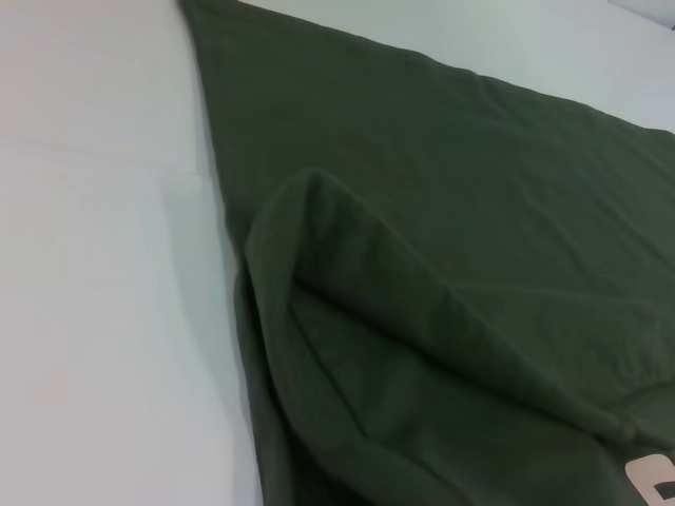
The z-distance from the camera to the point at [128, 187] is 276 millimeters.
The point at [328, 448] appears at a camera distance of 224 millimeters.
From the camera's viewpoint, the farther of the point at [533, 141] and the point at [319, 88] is the point at [533, 141].
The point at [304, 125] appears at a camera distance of 366 millimeters.
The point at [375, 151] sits 380 millimeters from the camera.
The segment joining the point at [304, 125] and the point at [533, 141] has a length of 201 millimeters.
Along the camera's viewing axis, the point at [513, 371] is 276 millimeters out.
